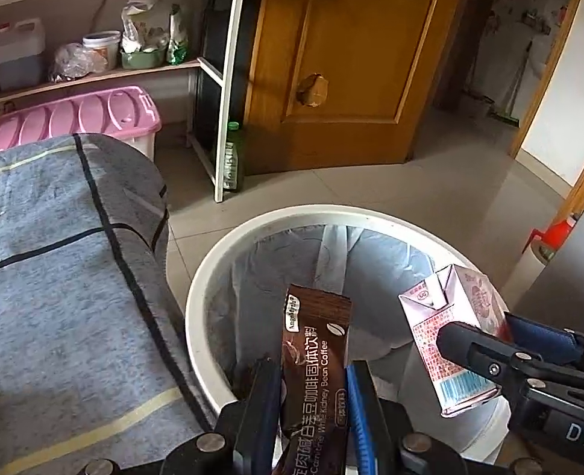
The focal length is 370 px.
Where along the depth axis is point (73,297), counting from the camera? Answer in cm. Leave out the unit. 21.0
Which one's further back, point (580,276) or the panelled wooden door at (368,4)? panelled wooden door at (368,4)
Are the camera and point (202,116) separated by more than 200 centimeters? no
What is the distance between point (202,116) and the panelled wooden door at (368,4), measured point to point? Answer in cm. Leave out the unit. 70.9
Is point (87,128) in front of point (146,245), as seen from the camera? no
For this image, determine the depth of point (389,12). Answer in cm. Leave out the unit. 110.7
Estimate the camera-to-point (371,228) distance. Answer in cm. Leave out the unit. 33.7
